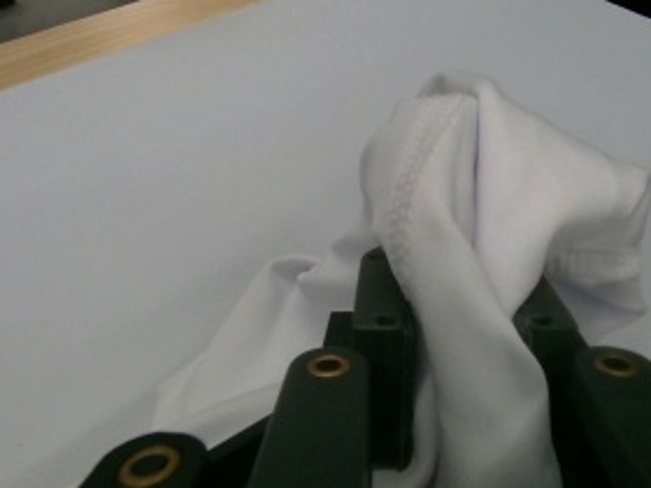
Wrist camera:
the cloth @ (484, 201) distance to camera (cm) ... 10
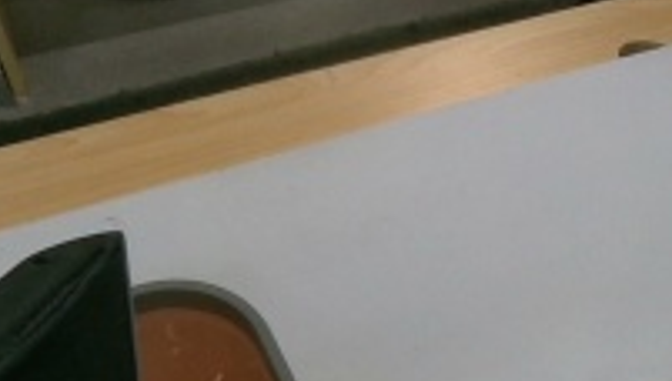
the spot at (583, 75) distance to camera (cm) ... 50
